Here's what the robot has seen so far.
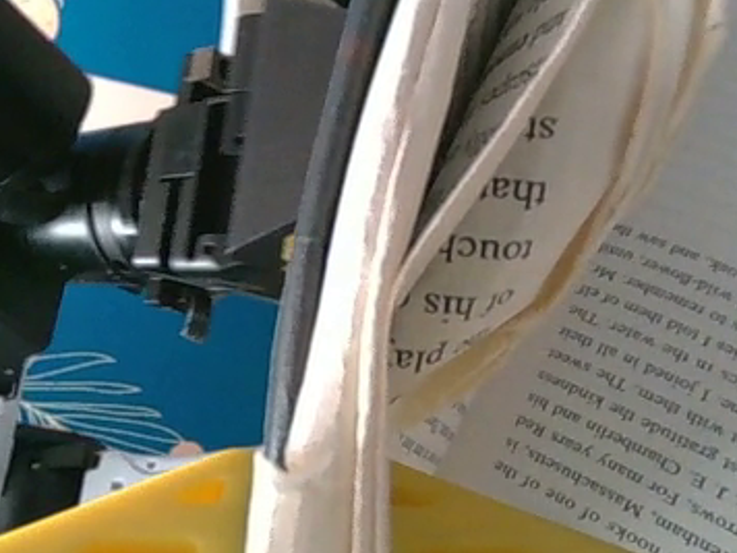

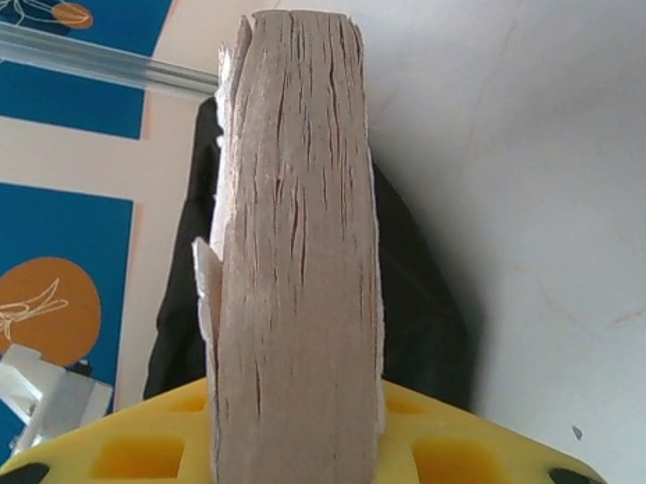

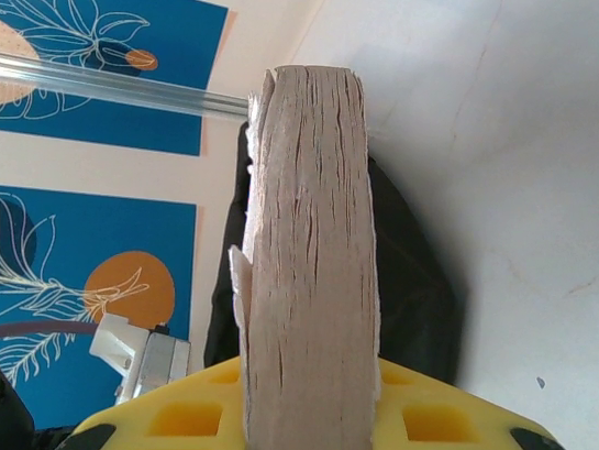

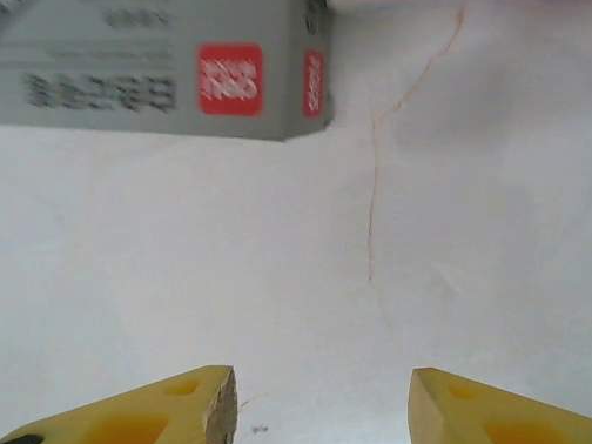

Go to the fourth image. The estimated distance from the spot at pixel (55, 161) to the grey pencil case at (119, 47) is seven centimetres.
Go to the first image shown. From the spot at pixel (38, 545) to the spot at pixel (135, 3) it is sixty-two centimetres.
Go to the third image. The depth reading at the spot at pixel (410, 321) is thirty-two centimetres.
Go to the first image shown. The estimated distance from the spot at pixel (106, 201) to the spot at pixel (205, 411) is fifty-seven centimetres.
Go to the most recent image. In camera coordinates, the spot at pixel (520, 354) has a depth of fourteen centimetres.
